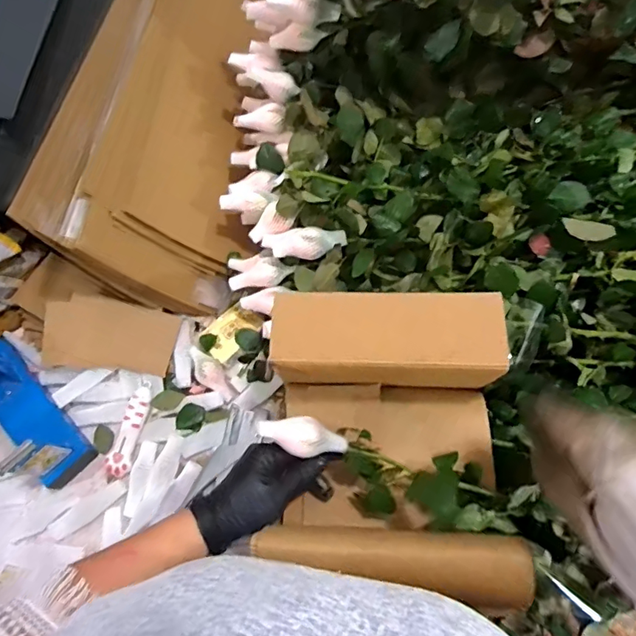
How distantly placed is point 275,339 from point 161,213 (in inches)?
10.49

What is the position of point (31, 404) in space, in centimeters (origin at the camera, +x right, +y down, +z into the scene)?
(-35.7, 10.7, 60.3)

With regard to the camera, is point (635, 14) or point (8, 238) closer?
point (635, 14)

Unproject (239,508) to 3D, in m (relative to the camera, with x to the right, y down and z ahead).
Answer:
(-0.068, 0.163, 0.421)

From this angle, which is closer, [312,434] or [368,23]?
[312,434]

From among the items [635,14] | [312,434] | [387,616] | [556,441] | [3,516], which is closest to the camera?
[387,616]

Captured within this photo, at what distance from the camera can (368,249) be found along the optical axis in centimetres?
53.4

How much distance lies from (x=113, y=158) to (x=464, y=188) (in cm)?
40.6

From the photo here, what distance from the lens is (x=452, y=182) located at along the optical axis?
1.807ft

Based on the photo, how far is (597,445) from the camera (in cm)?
29.8

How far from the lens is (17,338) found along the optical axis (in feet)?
2.18

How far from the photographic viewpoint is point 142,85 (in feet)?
1.96

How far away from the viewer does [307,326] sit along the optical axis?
1.437ft

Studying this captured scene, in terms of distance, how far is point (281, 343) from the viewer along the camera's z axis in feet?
1.43

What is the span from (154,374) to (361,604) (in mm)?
431

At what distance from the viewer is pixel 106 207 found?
1.761ft

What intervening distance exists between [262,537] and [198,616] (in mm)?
135

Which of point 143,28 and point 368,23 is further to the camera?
point 143,28

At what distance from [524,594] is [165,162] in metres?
0.58

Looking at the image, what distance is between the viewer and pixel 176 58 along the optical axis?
63.5 cm

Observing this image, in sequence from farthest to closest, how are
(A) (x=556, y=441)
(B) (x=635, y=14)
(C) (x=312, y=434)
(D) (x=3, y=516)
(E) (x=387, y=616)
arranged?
(D) (x=3, y=516) > (B) (x=635, y=14) > (C) (x=312, y=434) > (A) (x=556, y=441) > (E) (x=387, y=616)

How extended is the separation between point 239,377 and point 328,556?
0.27 metres

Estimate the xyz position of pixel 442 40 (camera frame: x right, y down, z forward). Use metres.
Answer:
(0.131, -0.290, 0.494)
